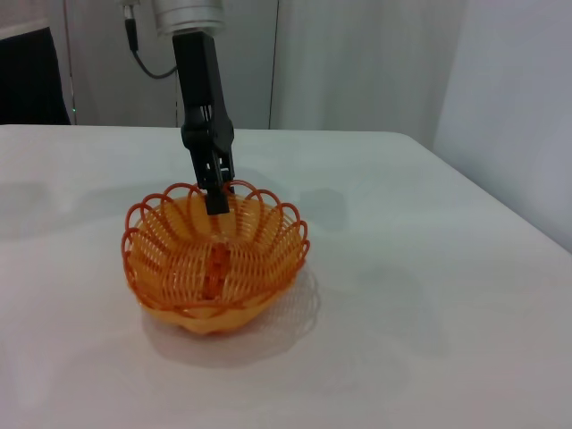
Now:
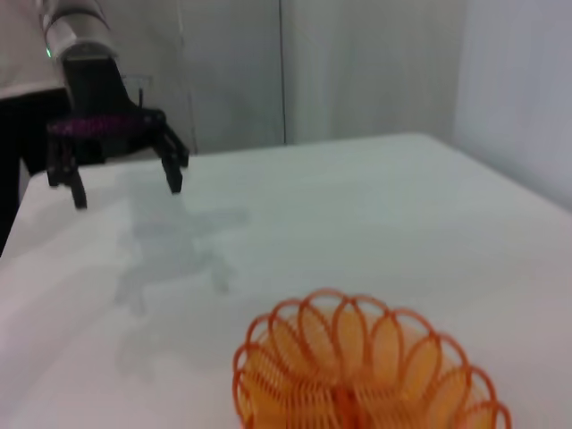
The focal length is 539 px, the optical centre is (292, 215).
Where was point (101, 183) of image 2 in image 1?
[61, 146]
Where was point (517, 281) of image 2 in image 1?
[482, 297]
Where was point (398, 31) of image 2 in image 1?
[393, 27]
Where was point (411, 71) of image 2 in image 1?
[402, 69]
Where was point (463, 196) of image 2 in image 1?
[438, 202]
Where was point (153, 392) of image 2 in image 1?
[75, 378]
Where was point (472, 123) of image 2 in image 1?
[456, 130]
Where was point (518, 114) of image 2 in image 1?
[504, 126]
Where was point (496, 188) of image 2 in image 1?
[473, 198]
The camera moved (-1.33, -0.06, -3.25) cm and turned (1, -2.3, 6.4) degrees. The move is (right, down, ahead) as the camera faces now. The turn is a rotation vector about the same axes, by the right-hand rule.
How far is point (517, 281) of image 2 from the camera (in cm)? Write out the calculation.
Match in image 1: (482, 297)
Lens distortion: small
With the camera's turn undone = (482, 297) rotated by (-1, 2.3, -6.4) degrees = (516, 285)
Shift in y = 285 - 281 = 4 px, too small to triangulate
Estimated depth ≈ 51.2 cm
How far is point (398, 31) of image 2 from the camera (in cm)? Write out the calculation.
Match in image 1: (393, 27)
Lens distortion: small
With the camera's turn undone = (393, 27) rotated by (-1, 2.3, -6.4) degrees = (394, 25)
Shift in y = 25 - 31 = -6 px, too small to triangulate
Estimated depth ≈ 103.4 cm
